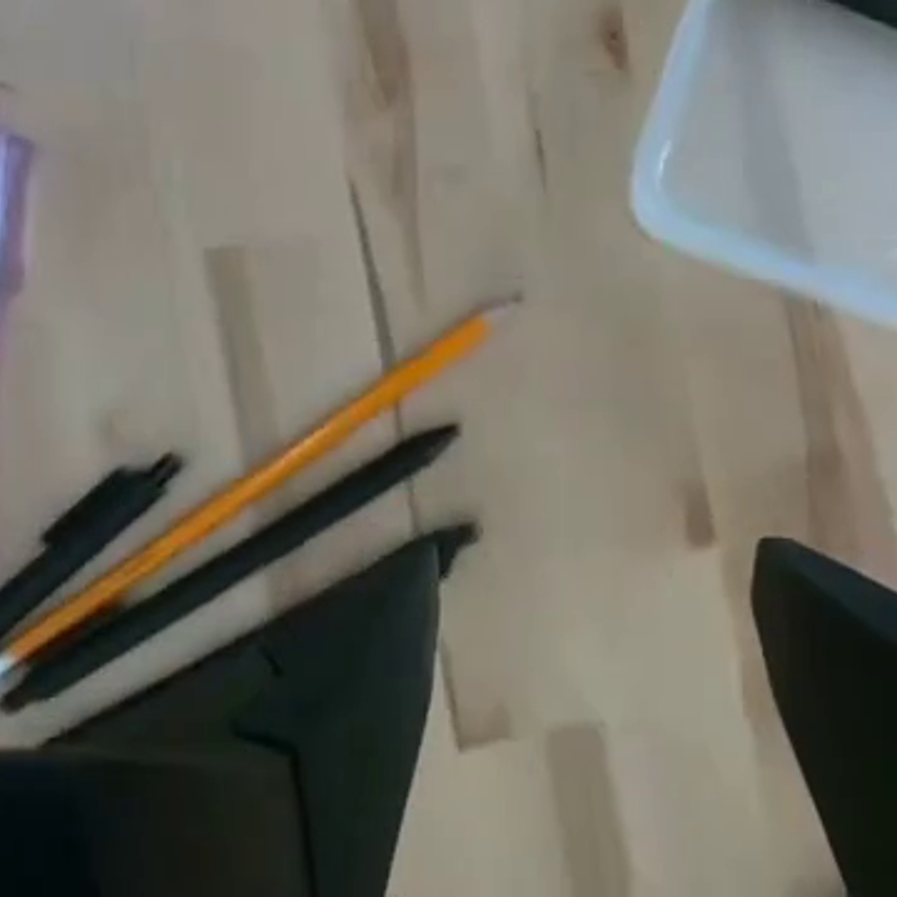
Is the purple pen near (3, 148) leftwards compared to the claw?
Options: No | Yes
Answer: Yes
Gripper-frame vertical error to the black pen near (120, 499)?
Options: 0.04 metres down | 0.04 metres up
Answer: 0.04 metres down
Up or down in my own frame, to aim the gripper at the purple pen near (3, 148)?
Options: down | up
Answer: up
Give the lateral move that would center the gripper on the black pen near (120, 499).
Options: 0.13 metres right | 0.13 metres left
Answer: 0.13 metres left
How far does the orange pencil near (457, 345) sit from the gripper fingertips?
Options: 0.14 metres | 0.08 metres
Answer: 0.14 metres
